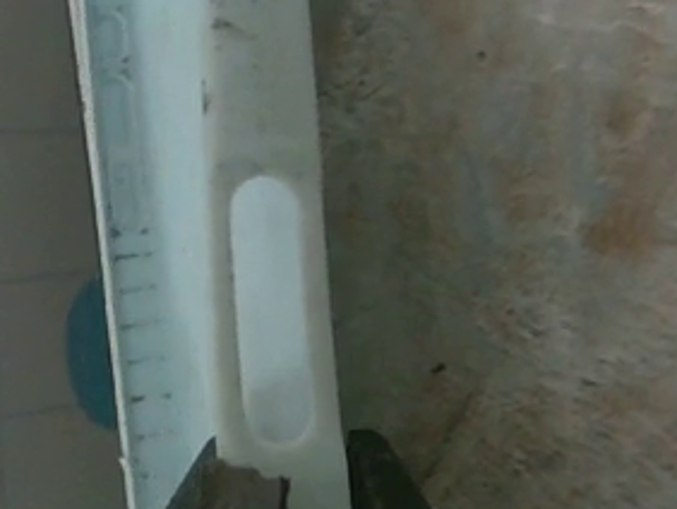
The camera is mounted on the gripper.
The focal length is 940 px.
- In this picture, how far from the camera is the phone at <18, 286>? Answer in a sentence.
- The range from the camera to the phone at <18, 286> is 18.1 cm.
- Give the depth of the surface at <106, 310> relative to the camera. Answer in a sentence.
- Seen from the camera, the surface at <106, 310> lies at a depth of 14.7 cm.
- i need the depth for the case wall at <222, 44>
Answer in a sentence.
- The case wall at <222, 44> is at a depth of 7.9 cm.
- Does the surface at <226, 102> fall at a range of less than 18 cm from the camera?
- Yep
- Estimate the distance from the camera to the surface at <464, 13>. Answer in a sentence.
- The distance from the camera to the surface at <464, 13> is 10.6 cm.
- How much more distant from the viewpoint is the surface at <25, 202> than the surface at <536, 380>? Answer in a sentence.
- Relative to the surface at <536, 380>, the surface at <25, 202> is further back by 7.7 cm.
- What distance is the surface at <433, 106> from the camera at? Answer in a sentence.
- The depth of the surface at <433, 106> is 11.0 cm.
